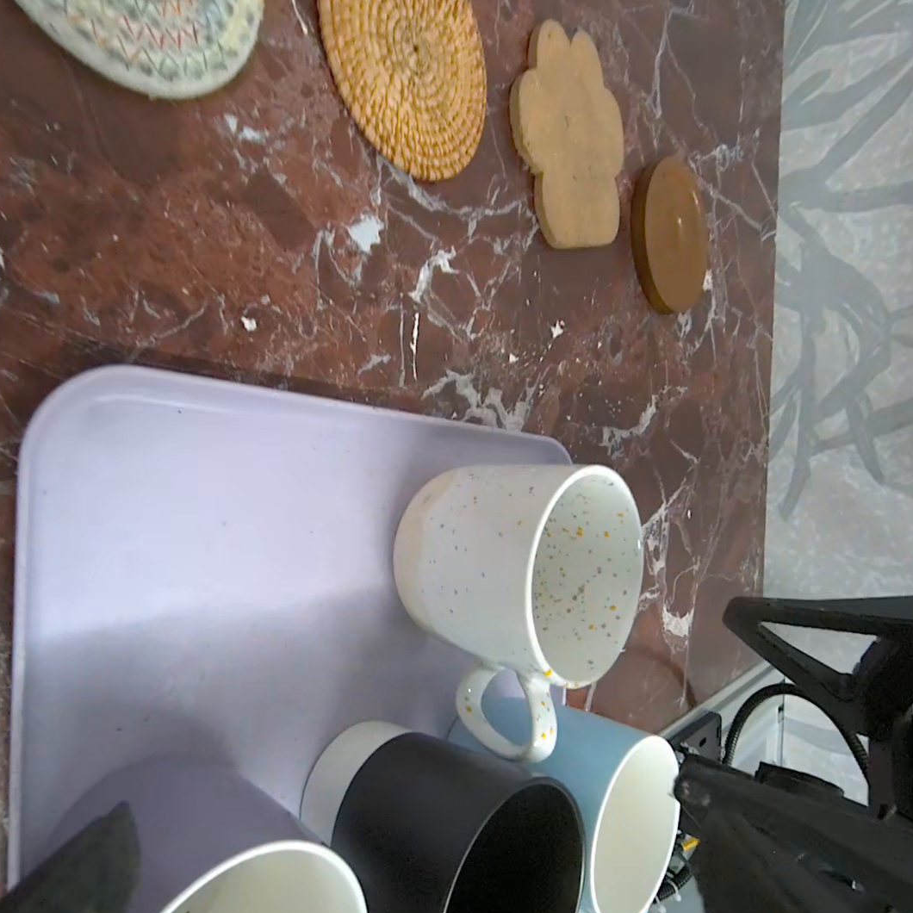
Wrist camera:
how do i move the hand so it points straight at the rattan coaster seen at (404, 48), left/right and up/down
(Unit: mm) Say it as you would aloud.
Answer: two millimetres to the left and one hundred fifty-one millimetres up
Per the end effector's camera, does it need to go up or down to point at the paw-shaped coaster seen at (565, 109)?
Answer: up
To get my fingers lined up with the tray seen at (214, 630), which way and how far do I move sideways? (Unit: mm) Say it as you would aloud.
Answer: eighty millimetres to the left
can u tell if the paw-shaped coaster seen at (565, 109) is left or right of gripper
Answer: right
